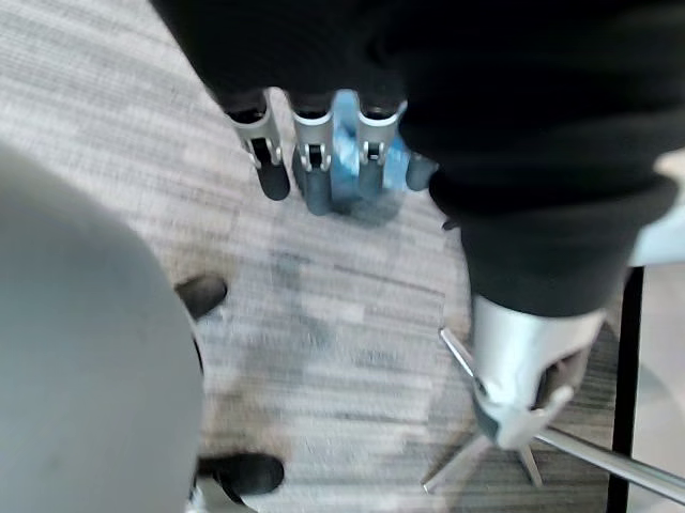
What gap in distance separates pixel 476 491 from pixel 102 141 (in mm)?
978

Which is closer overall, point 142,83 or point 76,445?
point 76,445

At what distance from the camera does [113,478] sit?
0.431 feet

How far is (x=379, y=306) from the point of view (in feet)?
2.20

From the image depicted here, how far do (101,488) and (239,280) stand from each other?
457 mm

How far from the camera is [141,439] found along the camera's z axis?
144 mm

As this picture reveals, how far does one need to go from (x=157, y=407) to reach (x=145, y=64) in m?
0.61

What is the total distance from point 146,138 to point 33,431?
554 millimetres

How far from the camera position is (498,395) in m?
0.07

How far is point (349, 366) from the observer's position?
0.63 metres

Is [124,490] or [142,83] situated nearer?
[124,490]

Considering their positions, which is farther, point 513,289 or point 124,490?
point 124,490

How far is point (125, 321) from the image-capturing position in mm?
141

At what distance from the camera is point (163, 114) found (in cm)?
54.5

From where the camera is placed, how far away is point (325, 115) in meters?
0.13

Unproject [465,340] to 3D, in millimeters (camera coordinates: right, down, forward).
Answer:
(261, 175, 746)

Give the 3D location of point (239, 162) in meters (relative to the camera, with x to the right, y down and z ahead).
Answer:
(-0.204, -0.184, 0.586)

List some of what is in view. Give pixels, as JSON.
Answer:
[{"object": "blue bin", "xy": [349, 161]}]
